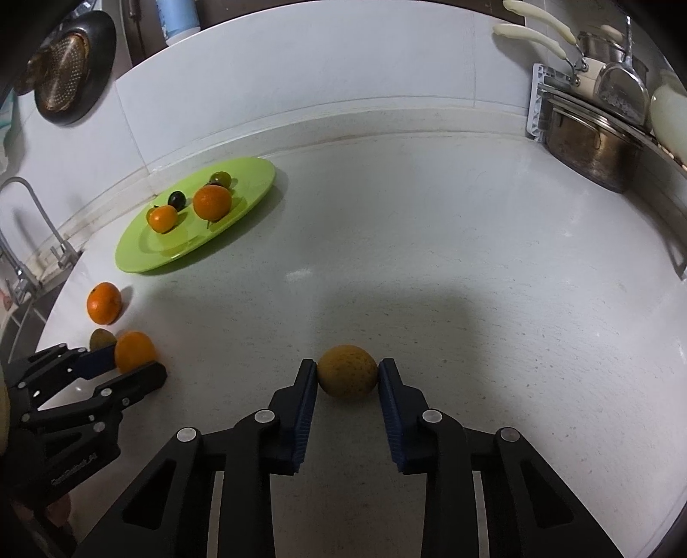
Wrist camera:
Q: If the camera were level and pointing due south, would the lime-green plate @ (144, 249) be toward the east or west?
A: east
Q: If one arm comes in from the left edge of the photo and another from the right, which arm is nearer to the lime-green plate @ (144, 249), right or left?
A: left
